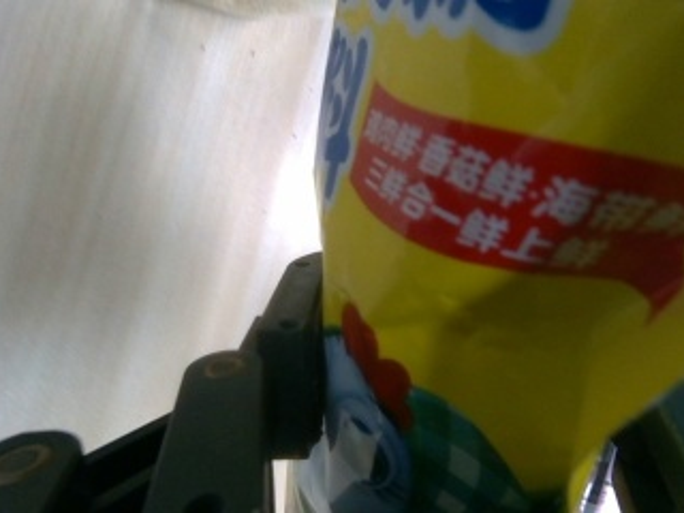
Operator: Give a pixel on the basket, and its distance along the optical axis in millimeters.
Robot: Not in frame
